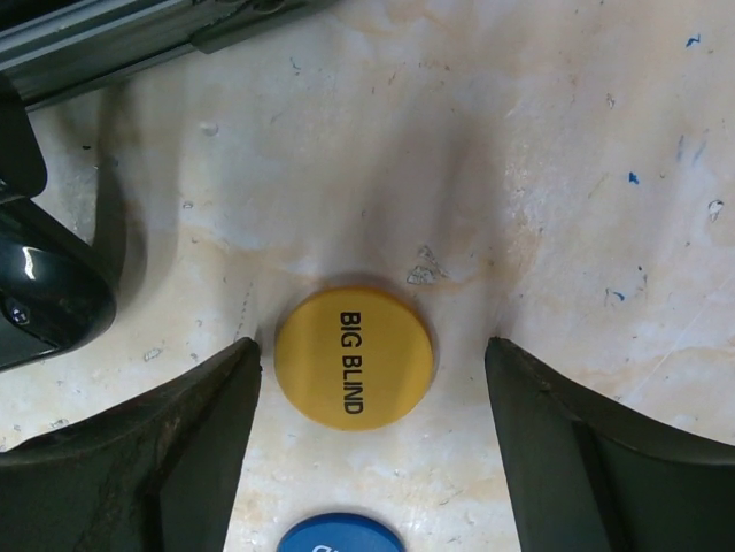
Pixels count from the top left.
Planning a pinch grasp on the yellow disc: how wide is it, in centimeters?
Around 4.7 cm

